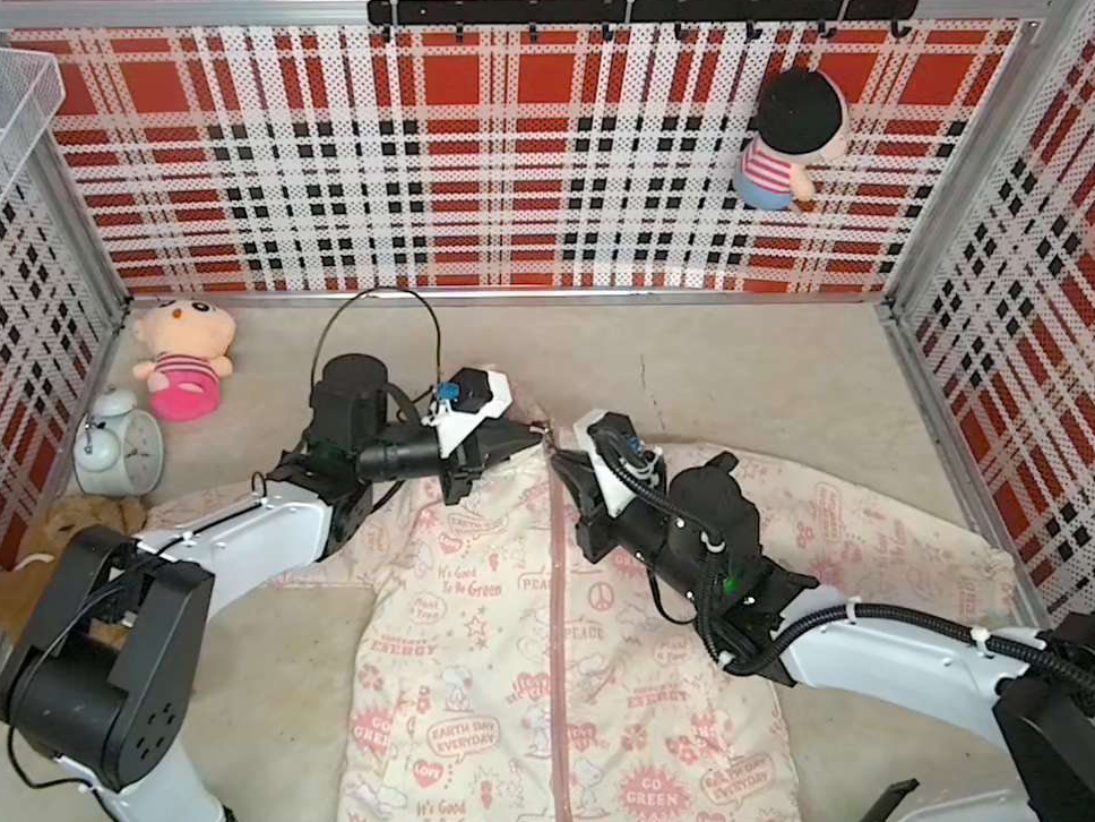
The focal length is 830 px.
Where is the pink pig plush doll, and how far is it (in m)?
(188, 344), 1.103 m
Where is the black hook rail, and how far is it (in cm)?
(457, 10), 89.5 cm
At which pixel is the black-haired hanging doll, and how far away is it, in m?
(802, 112), 0.939 m
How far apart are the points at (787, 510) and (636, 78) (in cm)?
54.3
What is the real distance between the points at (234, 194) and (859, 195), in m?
0.862
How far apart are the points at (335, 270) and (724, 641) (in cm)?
83.5
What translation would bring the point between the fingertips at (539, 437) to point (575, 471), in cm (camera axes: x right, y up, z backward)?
3.2, -3.0, 2.5
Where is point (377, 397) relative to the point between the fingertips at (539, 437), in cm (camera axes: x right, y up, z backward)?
-14.6, 4.1, 10.3
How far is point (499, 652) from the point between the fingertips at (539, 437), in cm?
25.7
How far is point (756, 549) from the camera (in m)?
0.669
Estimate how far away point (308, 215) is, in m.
1.189
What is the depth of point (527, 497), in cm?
87.5
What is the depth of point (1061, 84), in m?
0.943
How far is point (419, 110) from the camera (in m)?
1.045
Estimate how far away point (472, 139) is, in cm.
108.9
